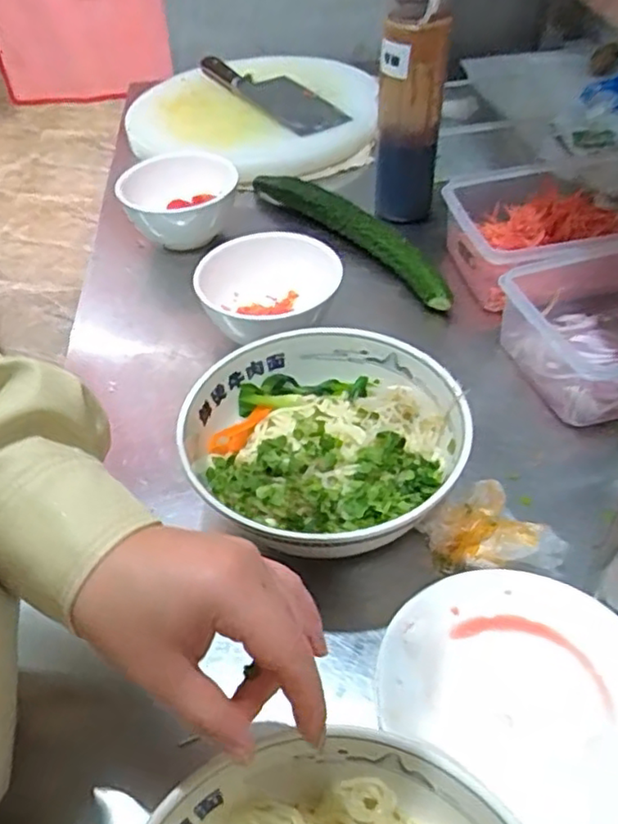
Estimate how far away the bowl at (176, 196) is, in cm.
77.1
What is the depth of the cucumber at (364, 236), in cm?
73.3
